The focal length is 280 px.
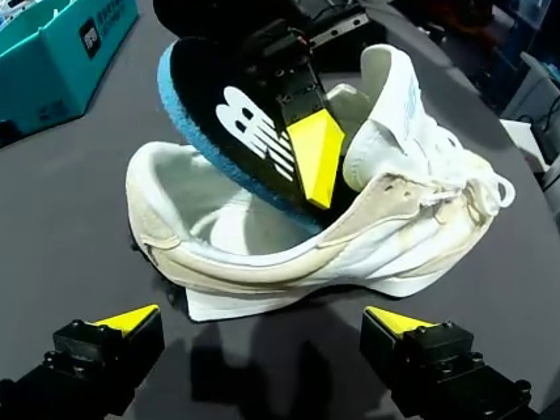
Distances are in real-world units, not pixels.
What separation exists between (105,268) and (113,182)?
89 mm

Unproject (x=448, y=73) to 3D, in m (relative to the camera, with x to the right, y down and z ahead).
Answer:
(0.287, -0.231, 0.366)

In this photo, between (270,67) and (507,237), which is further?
(507,237)

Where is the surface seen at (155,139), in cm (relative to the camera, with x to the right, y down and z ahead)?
(-13.1, -7.5, 26.5)

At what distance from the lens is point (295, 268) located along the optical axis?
12.3cm

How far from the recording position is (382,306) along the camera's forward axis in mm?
193

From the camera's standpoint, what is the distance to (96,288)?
188mm

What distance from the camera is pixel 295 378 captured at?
0.167 m

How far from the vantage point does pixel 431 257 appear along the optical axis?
163 millimetres

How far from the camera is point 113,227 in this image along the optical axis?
8.47 inches

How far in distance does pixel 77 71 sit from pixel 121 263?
10.60 inches

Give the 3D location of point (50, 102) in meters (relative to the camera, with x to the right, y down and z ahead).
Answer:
(-0.297, -0.141, 0.247)

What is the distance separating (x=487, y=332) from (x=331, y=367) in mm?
150

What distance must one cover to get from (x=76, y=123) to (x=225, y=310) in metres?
0.312

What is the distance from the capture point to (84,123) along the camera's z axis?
28.0cm

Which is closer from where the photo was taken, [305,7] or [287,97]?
[287,97]

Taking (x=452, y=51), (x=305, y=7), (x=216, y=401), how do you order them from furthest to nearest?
1. (x=452, y=51)
2. (x=305, y=7)
3. (x=216, y=401)

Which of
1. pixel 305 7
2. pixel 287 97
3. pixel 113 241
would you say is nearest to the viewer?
pixel 287 97

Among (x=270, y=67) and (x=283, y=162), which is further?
(x=270, y=67)

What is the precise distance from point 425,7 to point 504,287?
3673 millimetres

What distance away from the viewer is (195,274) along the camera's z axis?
0.126 metres

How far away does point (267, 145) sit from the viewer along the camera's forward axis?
107 millimetres

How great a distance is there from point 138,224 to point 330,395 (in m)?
0.166
